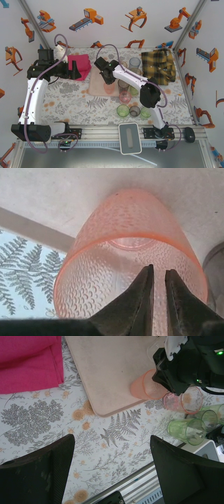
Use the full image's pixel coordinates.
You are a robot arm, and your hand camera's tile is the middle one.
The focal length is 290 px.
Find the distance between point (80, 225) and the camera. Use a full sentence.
Looking through the camera, point (80, 225) is about 24 cm away.

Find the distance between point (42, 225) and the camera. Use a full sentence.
Looking through the camera, point (42, 225) is about 24 cm away.

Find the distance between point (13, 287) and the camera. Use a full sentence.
Looking through the camera, point (13, 287) is about 28 cm away.

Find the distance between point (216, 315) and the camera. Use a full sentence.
Looking through the camera, point (216, 315) is about 8 cm away.

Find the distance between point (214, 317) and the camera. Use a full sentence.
Looking through the camera, point (214, 317) is about 8 cm away.

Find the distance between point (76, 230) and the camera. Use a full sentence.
Looking through the camera, point (76, 230) is about 24 cm away.

